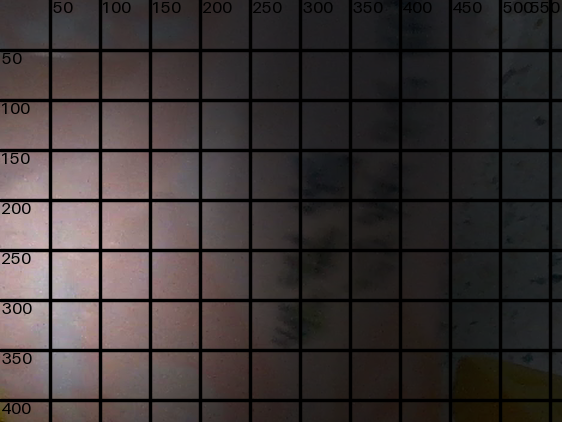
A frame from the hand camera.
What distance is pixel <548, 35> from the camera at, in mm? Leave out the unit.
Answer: 91
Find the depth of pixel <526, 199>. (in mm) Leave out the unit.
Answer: 100
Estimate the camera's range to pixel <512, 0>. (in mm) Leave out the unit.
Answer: 90
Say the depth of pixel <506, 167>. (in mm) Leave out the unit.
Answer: 98
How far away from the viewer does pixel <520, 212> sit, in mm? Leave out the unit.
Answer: 101
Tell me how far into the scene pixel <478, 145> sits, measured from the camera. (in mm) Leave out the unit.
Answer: 98
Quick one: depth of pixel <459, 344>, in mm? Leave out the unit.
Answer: 109
